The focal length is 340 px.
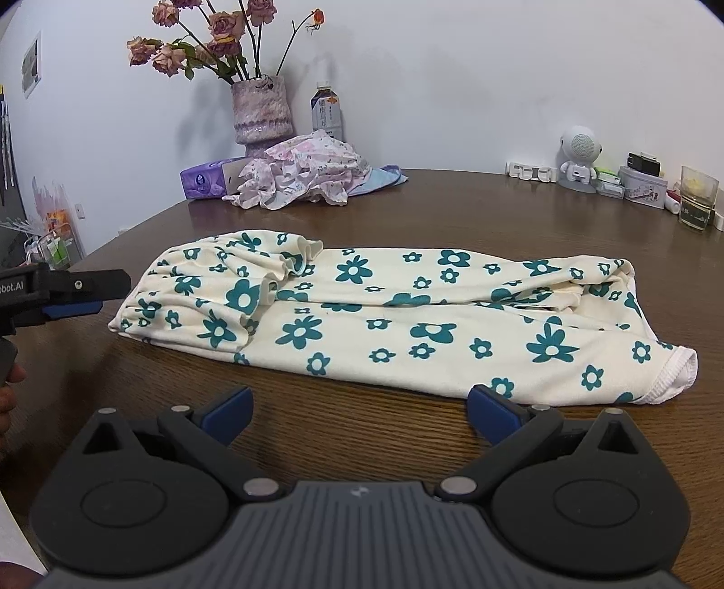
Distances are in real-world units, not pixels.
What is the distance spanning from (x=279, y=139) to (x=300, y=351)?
2.166 feet

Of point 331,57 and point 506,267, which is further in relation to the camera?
point 331,57

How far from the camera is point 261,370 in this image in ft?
0.644

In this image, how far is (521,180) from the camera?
590 mm

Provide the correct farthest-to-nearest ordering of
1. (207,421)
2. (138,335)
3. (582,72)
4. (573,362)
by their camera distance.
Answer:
1. (582,72)
2. (138,335)
3. (573,362)
4. (207,421)

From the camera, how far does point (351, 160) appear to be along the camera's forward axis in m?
0.528

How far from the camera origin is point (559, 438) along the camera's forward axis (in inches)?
2.82

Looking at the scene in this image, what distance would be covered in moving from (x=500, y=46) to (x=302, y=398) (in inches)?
28.55

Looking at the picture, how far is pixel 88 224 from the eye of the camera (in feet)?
4.080

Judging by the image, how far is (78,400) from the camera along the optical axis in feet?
0.571

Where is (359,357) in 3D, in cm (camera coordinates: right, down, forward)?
(-0.1, 2.8, 18.2)

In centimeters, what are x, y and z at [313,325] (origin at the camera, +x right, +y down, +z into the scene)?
(-3.0, 1.2, 21.1)

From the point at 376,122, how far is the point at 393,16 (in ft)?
0.850

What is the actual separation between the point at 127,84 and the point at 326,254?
117.8 centimetres

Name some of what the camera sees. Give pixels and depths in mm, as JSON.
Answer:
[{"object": "crumpled pink garment", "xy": [308, 172], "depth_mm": 481}, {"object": "tissue box", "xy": [204, 179], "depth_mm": 594}, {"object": "vase", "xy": [263, 109], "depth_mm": 618}, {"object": "brown table", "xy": [453, 213], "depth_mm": 414}]

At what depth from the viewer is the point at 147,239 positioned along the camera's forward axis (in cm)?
46.4

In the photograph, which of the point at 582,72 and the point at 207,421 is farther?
the point at 582,72

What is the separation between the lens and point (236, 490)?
54mm
